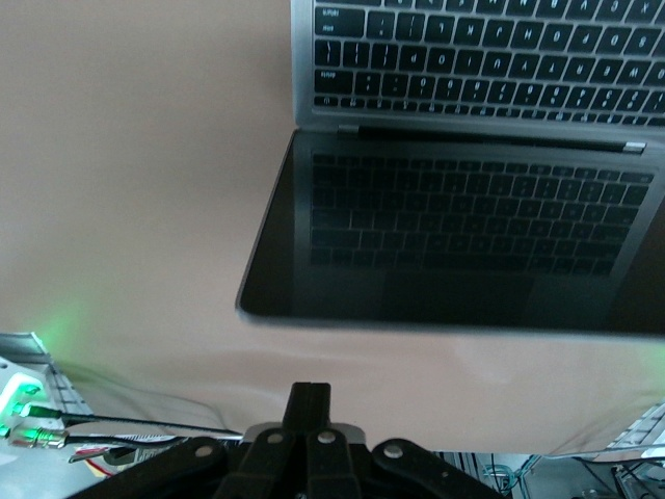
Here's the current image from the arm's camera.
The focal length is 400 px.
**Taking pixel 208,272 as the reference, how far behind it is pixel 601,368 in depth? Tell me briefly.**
Around 0.10 m deeper.

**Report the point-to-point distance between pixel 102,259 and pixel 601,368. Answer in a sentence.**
I'd say 0.59 m.

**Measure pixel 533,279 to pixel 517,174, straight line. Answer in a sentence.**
The distance is about 0.12 m.

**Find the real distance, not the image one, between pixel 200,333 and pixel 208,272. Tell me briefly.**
approx 0.10 m

